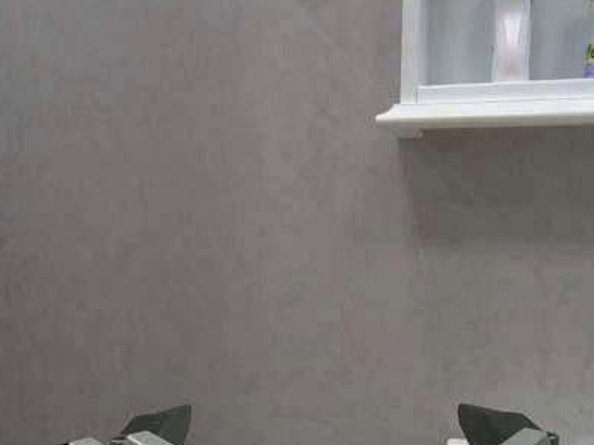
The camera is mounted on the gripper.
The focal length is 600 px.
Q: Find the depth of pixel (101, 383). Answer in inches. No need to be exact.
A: 35 inches.
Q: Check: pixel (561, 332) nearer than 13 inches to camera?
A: No.
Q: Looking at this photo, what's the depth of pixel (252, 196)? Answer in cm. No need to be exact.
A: 79 centimetres.
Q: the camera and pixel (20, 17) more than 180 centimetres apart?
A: No.
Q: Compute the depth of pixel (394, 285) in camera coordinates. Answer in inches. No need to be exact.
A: 29 inches.
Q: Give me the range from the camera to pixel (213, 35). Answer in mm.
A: 798 millimetres.
